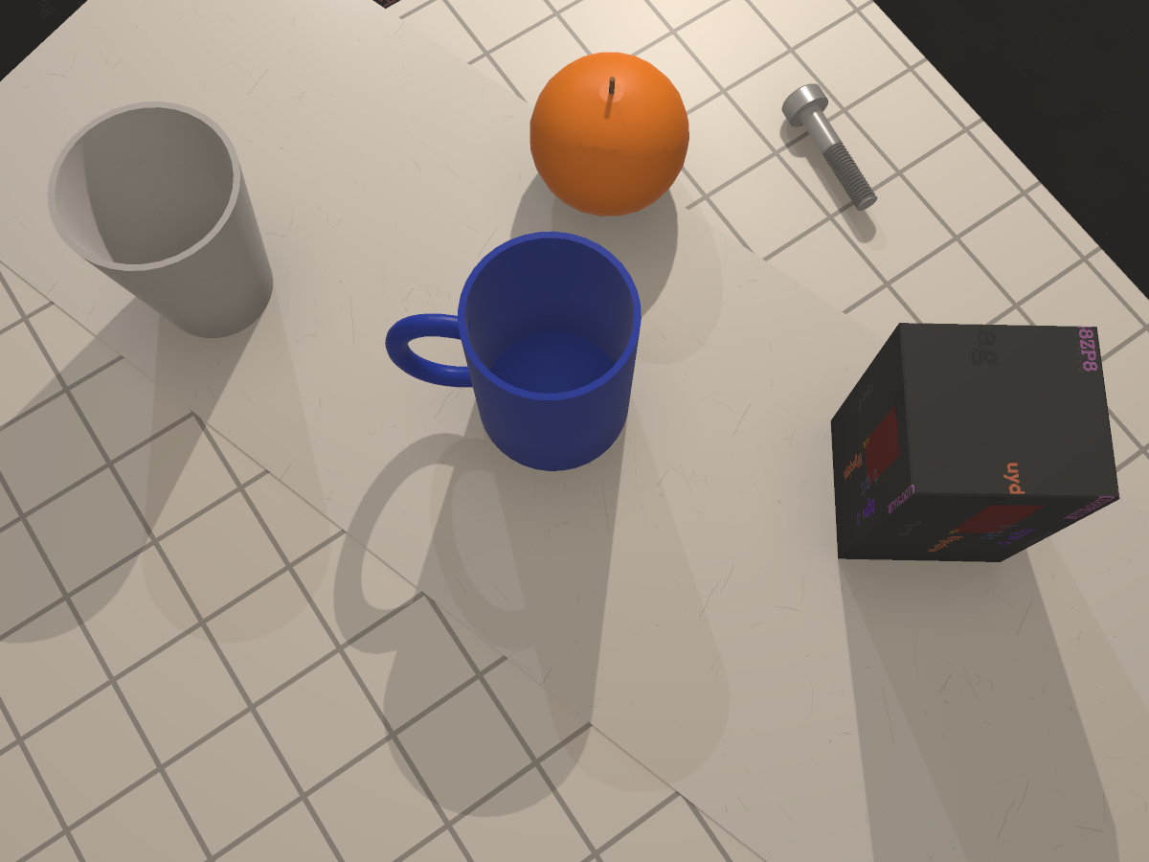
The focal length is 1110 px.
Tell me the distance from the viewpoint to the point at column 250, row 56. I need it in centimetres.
By my estimate, the point at column 250, row 56 is 61.2 centimeters from the camera.
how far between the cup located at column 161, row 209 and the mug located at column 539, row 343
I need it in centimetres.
Straight-line distance, the cup located at column 161, row 209 to the mug located at column 539, row 343: 19.5 centimeters.
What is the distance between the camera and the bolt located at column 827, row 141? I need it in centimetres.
The bolt located at column 827, row 141 is at a depth of 57.8 centimeters.
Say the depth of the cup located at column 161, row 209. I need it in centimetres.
From the lens, the cup located at column 161, row 209 is about 54.1 centimeters away.
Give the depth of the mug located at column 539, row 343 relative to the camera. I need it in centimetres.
Measured from the camera, the mug located at column 539, row 343 is 55.6 centimeters away.
